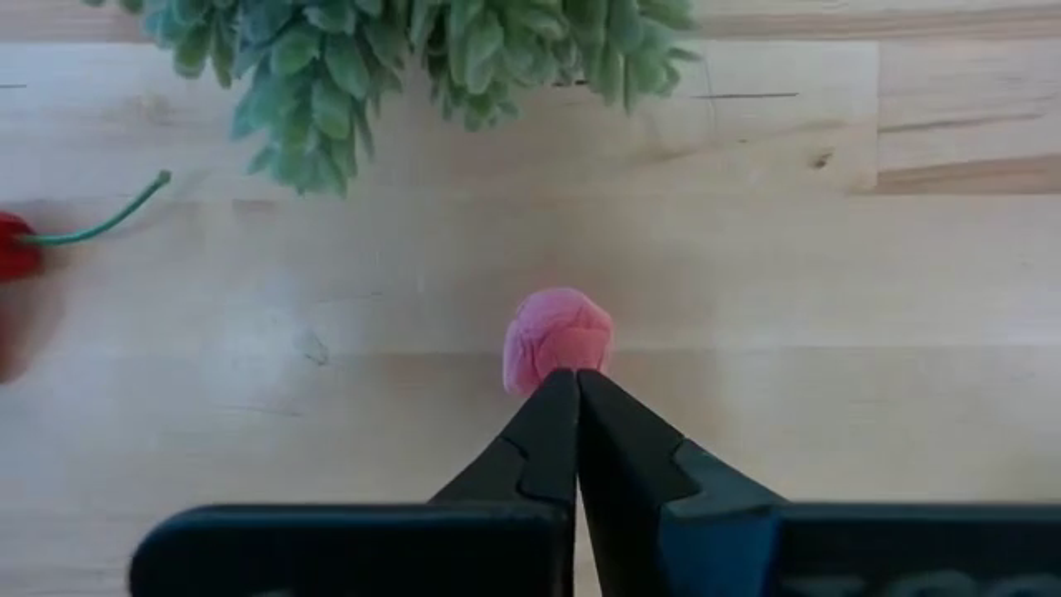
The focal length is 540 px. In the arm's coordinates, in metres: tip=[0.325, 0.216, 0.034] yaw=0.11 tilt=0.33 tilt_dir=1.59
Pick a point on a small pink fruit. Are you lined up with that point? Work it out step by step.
Small pink fruit: at (557, 337)
Spot straight below the gripper: (565, 365)
Offset right in the image ≈ -0.004 m
Offset up in the image ≈ 0.010 m
Image right, in the arm's axes = (cos(yaw), sin(yaw)) = (cos(0.11), sin(0.11)) = (0.994, 0.110)
Image up, in the arm's axes = (-sin(yaw), cos(yaw)) = (-0.110, 0.994)
Move = offset right · image right + offset up · image up = -0.004 · (0.994, 0.110) + 0.010 · (-0.110, 0.994) = (-0.005, 0.010) m
New position = tip + move = (0.325, 0.216) + (-0.005, 0.010) = (0.320, 0.226) m
Length of the move = √((-0.005)² + 0.010²) = 0.011 m
Lined up (within 0.02 m)? 0.011 < 0.02, so yes
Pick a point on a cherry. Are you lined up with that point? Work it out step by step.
Cherry: at (20, 249)
Spot straight below the gripper: (565, 365)
Offset right in the image ≈ -0.154 m
Offset up in the image ≈ 0.035 m
Image right, in the arm's axes = (cos(yaw), sin(yaw)) = (cos(0.11), sin(0.11)) = (0.994, 0.110)
Image up, in the arm's axes = (-sin(yaw), cos(yaw)) = (-0.110, 0.994)
Move = offset right · image right + offset up · image up = -0.154 · (0.994, 0.110) + 0.035 · (-0.110, 0.994) = (-0.157, 0.018) m
New position = tip + move = (0.325, 0.216) + (-0.157, 0.018) = (0.168, 0.234) m
Length of the move = √((-0.157)² + 0.018²) = 0.158 m
Lined up (within 0.02 m)? 0.158 ≥ 0.02, so no
